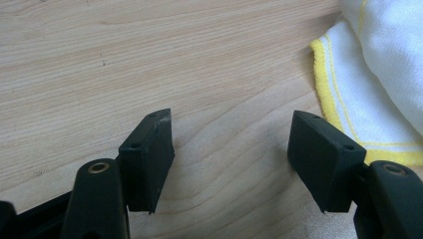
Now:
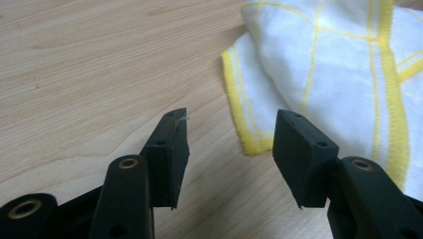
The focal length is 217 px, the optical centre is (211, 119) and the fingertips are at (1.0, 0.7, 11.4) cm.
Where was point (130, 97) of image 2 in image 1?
[203, 83]
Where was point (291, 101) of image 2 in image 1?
[410, 106]
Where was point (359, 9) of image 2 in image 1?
out of view
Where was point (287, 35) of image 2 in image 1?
[412, 24]
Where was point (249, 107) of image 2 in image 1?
[346, 109]
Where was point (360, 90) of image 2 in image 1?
out of view
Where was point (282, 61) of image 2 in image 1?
[402, 56]
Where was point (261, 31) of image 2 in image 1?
[374, 18]
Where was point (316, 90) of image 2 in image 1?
out of view
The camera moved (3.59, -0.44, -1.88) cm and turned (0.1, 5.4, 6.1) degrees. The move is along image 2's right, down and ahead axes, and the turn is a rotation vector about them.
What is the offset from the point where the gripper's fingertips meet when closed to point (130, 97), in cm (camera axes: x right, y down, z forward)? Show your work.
Same point in image 1: (203, 83)
Lens distortion: small
Corrected for the turn = (203, 83) rotated by (-0.1, -5.4, -6.1) degrees = (179, 85)
Parallax in x = 179 - 130 = 49 px
Pixels from centre = 179 - 211 = -32 px
Depth = (focal length * move right - pixels from centre * move ahead) / parallax = (217 * 3.59 - (-32) * (-1.88)) / 49 = (779.03 - 60.16) / 49 = 718.87 / 49 = 14.7 cm
Right of the camera = (x - centre x) * depth / focal length = (130 - 211) * 14.7 / 217 = -5.5 cm
Down from the camera = (y - centre y) * depth / focal length = (97 - 119) * 14.7 / 217 = -1.5 cm
Offset = (right, down, depth) - fingertips = (-5.5, -1.5, 14.7) - (1.0, 0.7, 11.4) = (-6.5, -2.2, 3.3) cm
Between the fingers? no
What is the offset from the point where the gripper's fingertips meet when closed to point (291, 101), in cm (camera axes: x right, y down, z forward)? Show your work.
Same point in image 1: (410, 106)
Lens distortion: small
Corrected for the turn = (410, 106) rotated by (-0.1, -5.4, -6.1) degrees = (373, 89)
Parallax in x = 373 - 291 = 82 px
Pixels from centre = 373 - 211 = 162 px
Depth = (focal length * move right - pixels from centre * move ahead) / parallax = (217 * 3.59 - 162 * (-1.88)) / 82 = (779.03 - (-304.56)) / 82 = 1083.59 / 82 = 13.2 cm
Right of the camera = (x - centre x) * depth / focal length = (291 - 211) * 13.2 / 217 = 4.9 cm
Down from the camera = (y - centre y) * depth / focal length = (101 - 119) * 13.2 / 217 = -1.1 cm
Offset = (right, down, depth) - fingertips = (4.9, -1.1, 13.2) - (1.0, 0.7, 11.4) = (3.9, -1.8, 1.8) cm
Between the fingers? no
